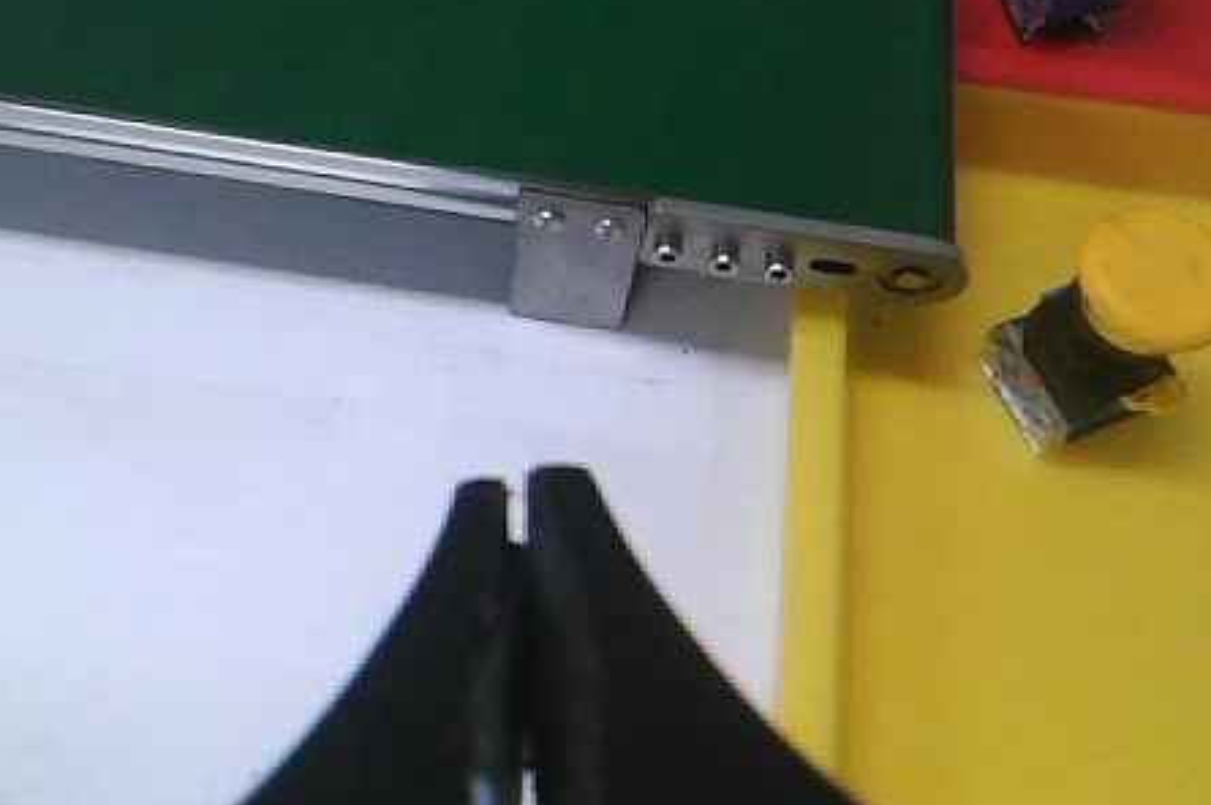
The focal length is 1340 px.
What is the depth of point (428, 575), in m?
0.09
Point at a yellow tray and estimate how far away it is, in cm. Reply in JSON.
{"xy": [1095, 664], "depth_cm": 35.0}
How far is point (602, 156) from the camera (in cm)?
34.4
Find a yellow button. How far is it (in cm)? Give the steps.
Pixel: (1160, 286)
Edge pixels: (1157, 210), (1157, 352)
Span in the image = 352 - 210 = 142 px
Actual span ≈ 3.6 cm
Distance from the camera = focal length × actual span / span in the image = 1340 × 3.6 / 142 = 34.0 cm
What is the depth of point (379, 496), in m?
0.37
